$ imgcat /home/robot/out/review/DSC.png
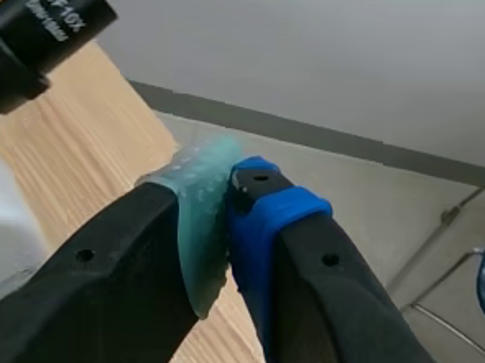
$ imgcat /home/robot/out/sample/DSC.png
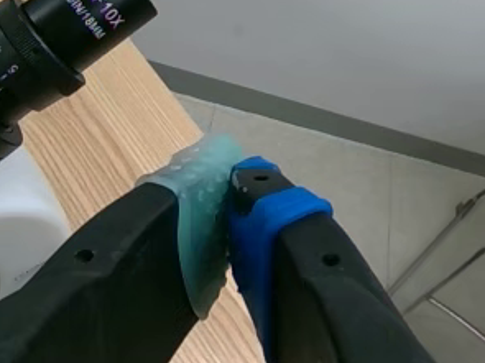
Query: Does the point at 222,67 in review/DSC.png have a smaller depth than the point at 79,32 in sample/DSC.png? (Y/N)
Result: N.
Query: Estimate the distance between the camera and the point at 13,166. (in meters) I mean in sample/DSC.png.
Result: About 0.302 m.
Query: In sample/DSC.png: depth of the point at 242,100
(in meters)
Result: About 1.465 m.
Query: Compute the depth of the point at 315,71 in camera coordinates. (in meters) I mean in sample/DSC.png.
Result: About 1.359 m.
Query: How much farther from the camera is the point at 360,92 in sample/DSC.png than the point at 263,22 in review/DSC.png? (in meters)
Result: 0.184 m.
